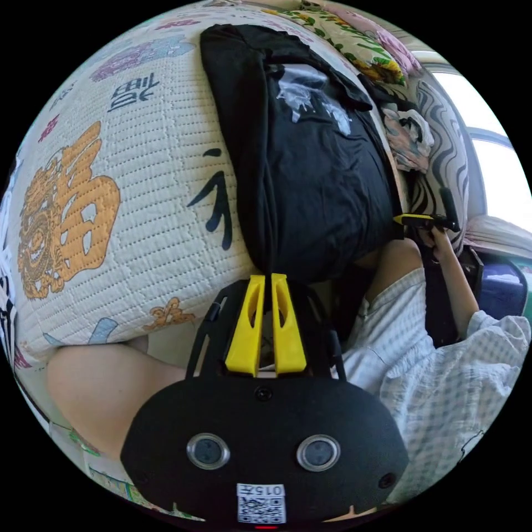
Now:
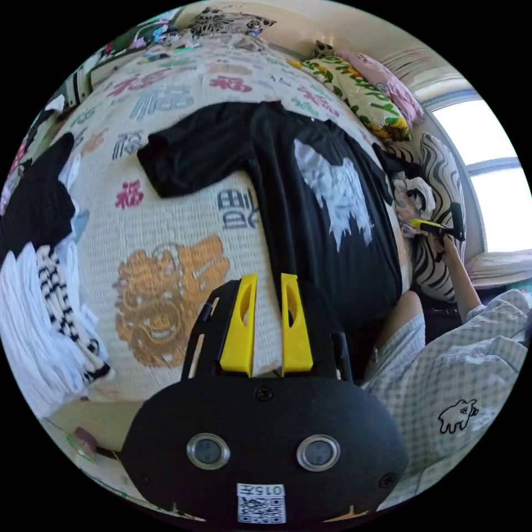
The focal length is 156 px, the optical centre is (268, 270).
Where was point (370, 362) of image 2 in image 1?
[358, 320]
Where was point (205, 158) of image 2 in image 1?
out of view
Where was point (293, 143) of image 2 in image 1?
out of view
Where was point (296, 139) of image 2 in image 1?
out of view
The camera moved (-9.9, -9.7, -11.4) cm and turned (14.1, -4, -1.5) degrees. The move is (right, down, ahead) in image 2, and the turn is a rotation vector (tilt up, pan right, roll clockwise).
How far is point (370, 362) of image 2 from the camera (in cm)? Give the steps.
Same point in image 1: (358, 320)
Lens distortion: too large to triangulate
Depth by eye ≈ 38.8 cm
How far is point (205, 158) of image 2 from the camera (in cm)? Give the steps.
Same point in image 1: out of view, so can't triangulate
Depth by eye ≈ 19.4 cm
